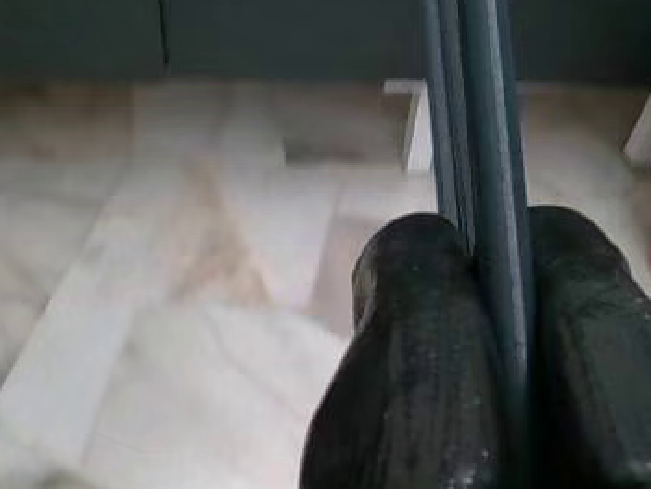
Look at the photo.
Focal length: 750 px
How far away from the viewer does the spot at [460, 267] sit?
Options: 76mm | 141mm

76mm

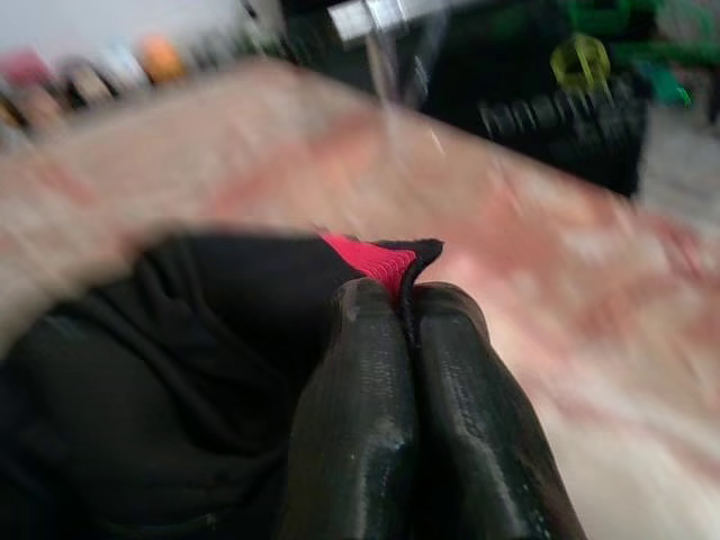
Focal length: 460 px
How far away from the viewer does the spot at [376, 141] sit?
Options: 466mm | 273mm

466mm

